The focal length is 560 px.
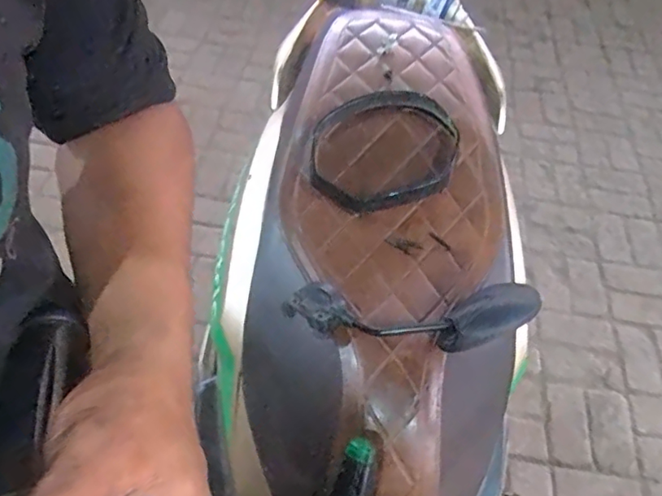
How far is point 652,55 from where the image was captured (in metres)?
2.388

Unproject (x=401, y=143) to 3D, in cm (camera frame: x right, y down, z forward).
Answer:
(8.9, -13.2, 70.9)

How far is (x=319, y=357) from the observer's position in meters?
0.614

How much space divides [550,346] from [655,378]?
0.961ft

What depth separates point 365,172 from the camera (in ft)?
2.339

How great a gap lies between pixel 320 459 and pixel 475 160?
16.34 inches

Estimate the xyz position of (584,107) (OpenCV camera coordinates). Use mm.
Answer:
(978, -541, 2163)

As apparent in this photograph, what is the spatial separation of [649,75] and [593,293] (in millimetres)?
1184

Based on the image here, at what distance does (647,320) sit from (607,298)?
12.3 centimetres

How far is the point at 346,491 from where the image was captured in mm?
475

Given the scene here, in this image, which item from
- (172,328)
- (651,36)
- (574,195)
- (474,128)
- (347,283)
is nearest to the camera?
(172,328)

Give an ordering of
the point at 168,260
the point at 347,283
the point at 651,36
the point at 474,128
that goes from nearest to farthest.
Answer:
the point at 168,260 → the point at 347,283 → the point at 474,128 → the point at 651,36

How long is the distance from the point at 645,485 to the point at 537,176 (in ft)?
3.250

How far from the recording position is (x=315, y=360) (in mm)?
616

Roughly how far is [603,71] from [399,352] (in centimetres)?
201.8

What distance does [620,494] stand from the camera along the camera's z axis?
130.7 cm

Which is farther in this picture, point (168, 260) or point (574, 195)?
point (574, 195)

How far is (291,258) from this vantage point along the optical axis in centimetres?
67.3

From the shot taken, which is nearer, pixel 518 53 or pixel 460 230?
pixel 460 230

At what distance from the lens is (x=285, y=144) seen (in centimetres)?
73.7

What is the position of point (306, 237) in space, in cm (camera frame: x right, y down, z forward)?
(-3.0, -1.3, 67.1)

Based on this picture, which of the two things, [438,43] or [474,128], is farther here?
[438,43]

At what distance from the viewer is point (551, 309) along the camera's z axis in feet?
5.265
